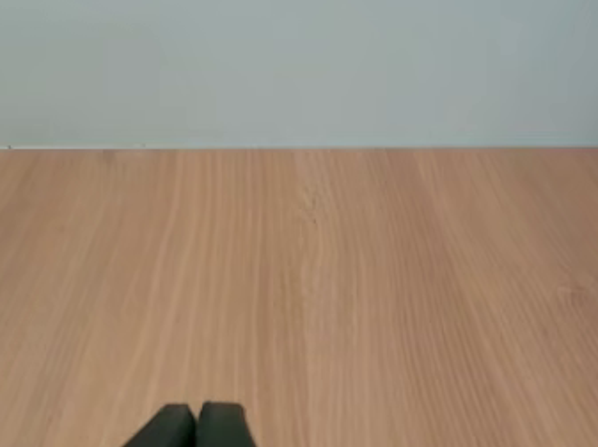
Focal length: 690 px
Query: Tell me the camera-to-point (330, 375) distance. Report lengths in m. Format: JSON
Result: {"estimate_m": 0.31}
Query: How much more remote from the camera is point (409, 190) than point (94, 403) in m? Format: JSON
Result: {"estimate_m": 0.16}
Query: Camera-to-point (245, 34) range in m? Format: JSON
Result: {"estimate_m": 0.45}
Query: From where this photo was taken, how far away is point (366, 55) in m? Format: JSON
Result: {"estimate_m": 0.46}
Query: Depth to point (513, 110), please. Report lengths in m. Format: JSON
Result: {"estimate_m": 0.48}
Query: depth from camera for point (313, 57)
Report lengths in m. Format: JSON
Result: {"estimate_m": 0.46}
